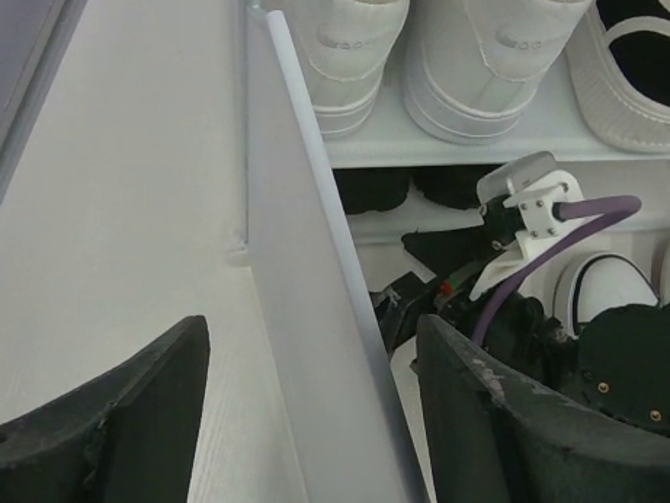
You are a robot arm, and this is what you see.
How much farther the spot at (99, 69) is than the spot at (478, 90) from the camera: 20 cm.
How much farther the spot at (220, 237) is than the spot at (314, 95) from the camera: 18 cm.
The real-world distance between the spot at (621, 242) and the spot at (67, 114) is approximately 50 cm.
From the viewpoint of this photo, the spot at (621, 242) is 51 cm away.
